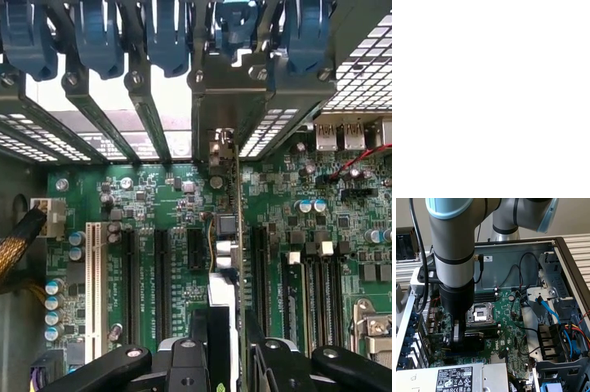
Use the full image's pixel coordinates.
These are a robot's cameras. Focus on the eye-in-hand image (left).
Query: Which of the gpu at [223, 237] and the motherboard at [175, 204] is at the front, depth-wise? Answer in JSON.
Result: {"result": "gpu"}
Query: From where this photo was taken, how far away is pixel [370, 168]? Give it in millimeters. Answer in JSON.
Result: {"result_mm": 212}
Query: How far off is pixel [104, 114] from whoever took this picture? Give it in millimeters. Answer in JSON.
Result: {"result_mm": 126}
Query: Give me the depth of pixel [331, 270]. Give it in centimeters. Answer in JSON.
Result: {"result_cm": 20.1}
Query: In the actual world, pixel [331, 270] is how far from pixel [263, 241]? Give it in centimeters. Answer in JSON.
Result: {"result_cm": 4.6}
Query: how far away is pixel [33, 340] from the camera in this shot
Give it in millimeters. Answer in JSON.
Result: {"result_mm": 196}
